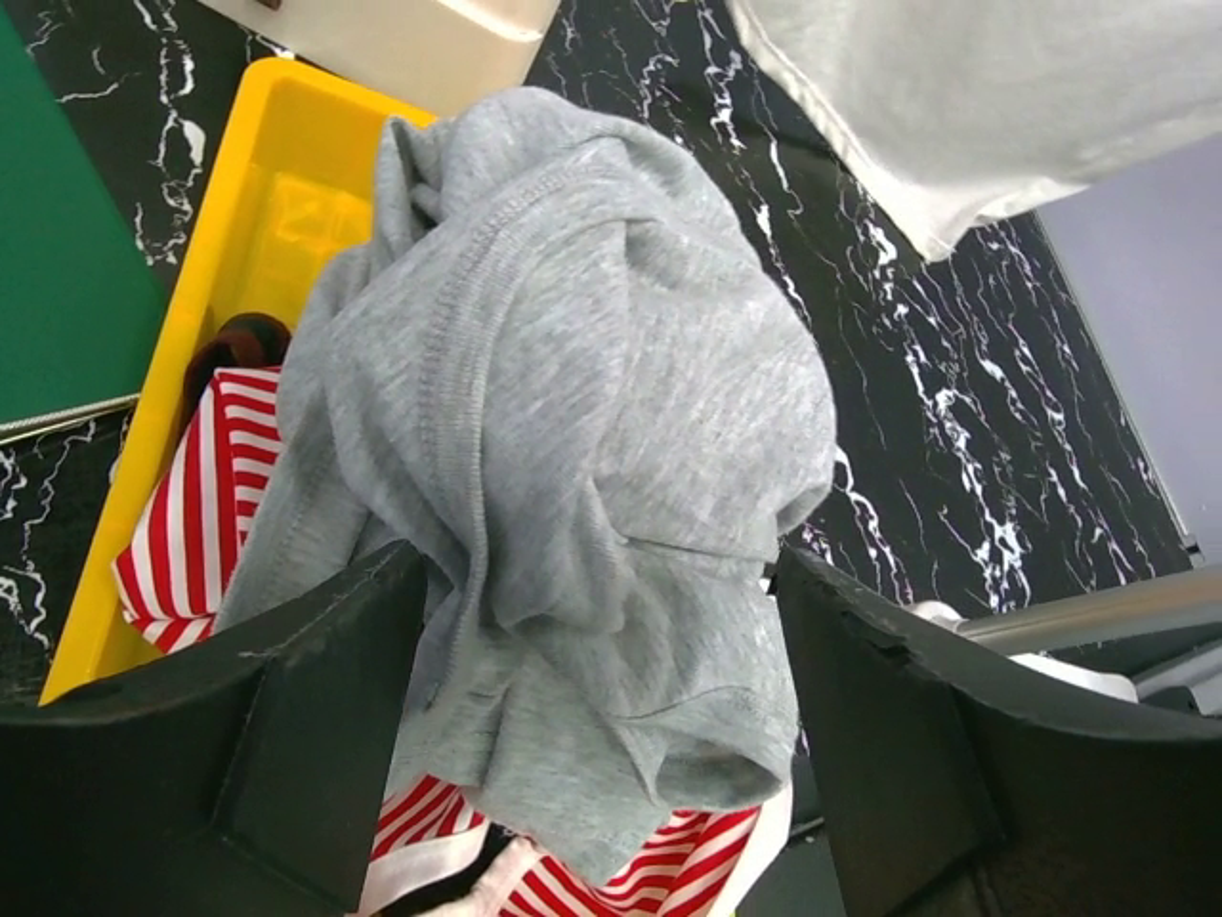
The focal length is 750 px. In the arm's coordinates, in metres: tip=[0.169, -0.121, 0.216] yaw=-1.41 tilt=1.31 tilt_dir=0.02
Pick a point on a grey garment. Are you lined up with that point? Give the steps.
Grey garment: pixel (558, 381)
Going straight down, the gripper lands at: (604, 562)
Offset right in the picture ≈ -0.016 m
Offset up in the picture ≈ 0.030 m
Picture right, in the arm's axes = (cos(yaw), sin(yaw)) = (cos(-1.41), sin(-1.41)) = (0.160, -0.987)
Picture up, in the arm's axes = (-sin(yaw), cos(yaw)) = (0.987, 0.160)
Move = offset right × picture right + offset up × picture up = -0.016 × (0.160, -0.987) + 0.030 × (0.987, 0.160) = (0.027, 0.021) m
Target = tip + move = (0.169, -0.121) + (0.027, 0.021) = (0.196, -0.100) m
Distance to move = √(0.027² + 0.021²) = 0.034 m
Lined up (within 0.02 m)? 0.034 ≥ 0.02, so no
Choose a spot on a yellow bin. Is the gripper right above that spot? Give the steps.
Yellow bin: pixel (291, 190)
Going straight down, the gripper lands at: (604, 562)
Offset right in the picture ≈ -0.082 m
Offset up in the picture ≈ 0.237 m
Picture right, in the arm's axes = (cos(yaw), sin(yaw)) = (cos(-1.41), sin(-1.41)) = (0.160, -0.987)
Picture up, in the arm's axes = (-sin(yaw), cos(yaw)) = (0.987, 0.160)
Move = offset right × picture right + offset up × picture up = -0.082 × (0.160, -0.987) + 0.237 × (0.987, 0.160) = (0.221, 0.119) m
Target = tip + move = (0.169, -0.121) + (0.221, 0.119) = (0.390, -0.002) m
Distance to move = √(0.221² + 0.119²) = 0.251 m
Lined up (within 0.02 m)? 0.251 ≥ 0.02, so no
